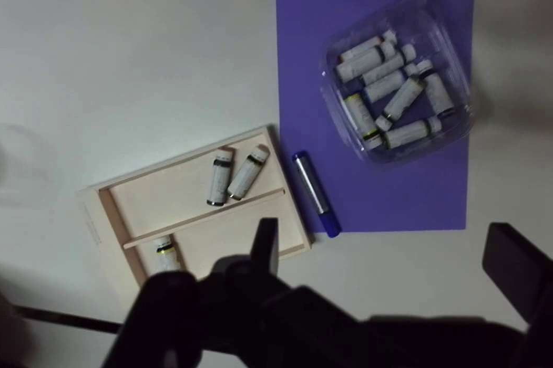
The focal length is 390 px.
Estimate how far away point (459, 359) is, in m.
0.084
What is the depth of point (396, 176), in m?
0.538
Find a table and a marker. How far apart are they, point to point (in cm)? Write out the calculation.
Table: at (78, 79), depth ≈ 53.4 cm
Marker: at (314, 189), depth ≈ 52.7 cm
Gap in the image plane ≈ 36.1 cm
Depth gap = 53.4 - 52.7 = 0.7 cm
Total distance = √(gap in the image plane² + depth gap²) = √(36.1² + 0.7²) = 36.1 cm
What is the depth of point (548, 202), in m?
0.540
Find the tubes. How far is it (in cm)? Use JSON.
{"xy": [220, 177], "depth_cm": 52.0}
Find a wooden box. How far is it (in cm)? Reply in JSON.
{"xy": [152, 210], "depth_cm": 55.2}
